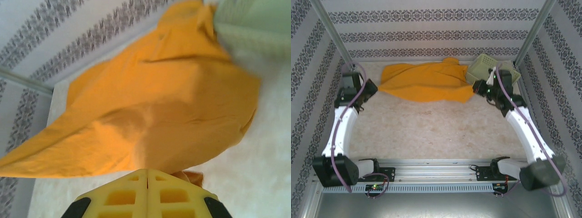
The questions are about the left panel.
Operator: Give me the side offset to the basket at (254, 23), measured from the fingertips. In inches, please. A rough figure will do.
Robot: Something like 8in right.
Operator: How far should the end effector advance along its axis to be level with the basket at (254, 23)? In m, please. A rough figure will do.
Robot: Approx. 0.32m.
